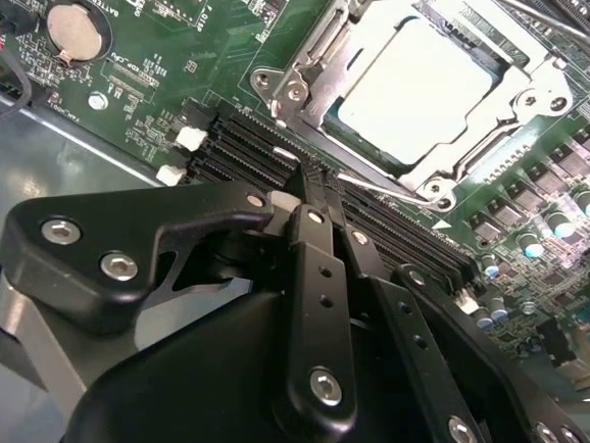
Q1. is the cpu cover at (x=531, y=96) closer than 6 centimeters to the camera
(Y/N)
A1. N

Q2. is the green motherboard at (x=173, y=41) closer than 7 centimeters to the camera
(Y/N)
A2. N

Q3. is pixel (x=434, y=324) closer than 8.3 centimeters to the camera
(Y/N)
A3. N

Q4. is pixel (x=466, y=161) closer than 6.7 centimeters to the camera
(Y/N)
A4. N

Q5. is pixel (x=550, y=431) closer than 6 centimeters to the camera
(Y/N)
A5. N

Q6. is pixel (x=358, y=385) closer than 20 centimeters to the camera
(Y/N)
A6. Y

